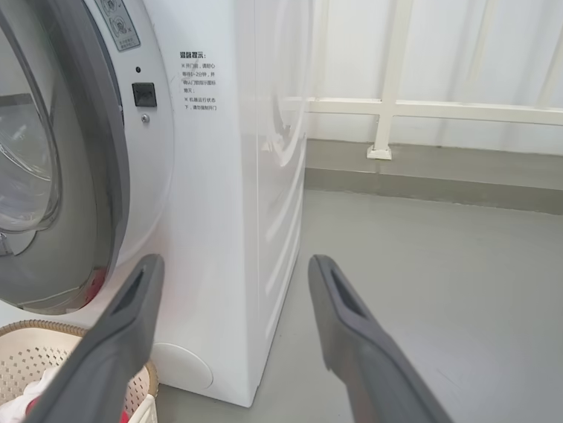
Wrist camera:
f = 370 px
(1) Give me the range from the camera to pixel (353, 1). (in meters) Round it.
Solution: Around 1.23 m
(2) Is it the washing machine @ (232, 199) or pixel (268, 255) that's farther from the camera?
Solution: Pixel (268, 255)
